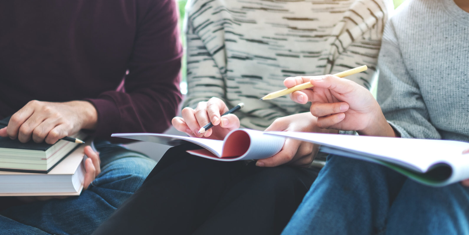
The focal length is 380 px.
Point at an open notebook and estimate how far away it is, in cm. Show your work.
Position in the image: (221, 148)
Endpoints: (111, 135), (281, 147)
Apparent span = sqrt((281 - 111)^2 + (147 - 135)^2) = 170 px
Real span ≈ 24.2 cm
Depth = focal length * real span / apparent span = 380 * 24.2 / 170 = 54.1 cm
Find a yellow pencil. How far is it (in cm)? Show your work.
Position in the image: (310, 85)
Endpoints: (260, 99), (367, 67)
Apparent span = sqrt((367 - 260)^2 + (99 - 67)^2) = 112 px
Real span ≈ 17.3 cm
Depth = focal length * real span / apparent span = 380 * 17.3 / 112 = 58.7 cm
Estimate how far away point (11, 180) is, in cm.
66.1
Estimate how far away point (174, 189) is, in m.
0.55
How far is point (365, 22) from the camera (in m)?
0.84
